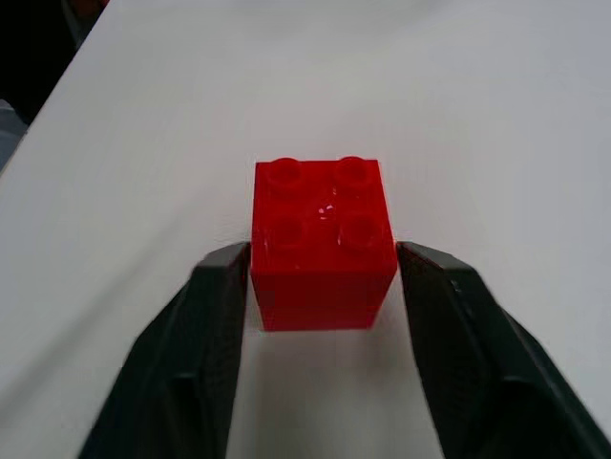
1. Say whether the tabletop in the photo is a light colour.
Yes, the tabletop is a light whitish colour.
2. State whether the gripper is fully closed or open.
Open, with a gap between the fingers.
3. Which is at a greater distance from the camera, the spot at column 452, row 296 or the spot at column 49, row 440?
The spot at column 49, row 440
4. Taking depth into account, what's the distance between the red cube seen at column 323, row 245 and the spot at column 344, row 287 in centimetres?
Approx. 1.2 centimeters
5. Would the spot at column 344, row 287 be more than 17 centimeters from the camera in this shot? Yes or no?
No
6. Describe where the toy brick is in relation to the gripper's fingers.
The toy brick is between the gripper's two fingers.
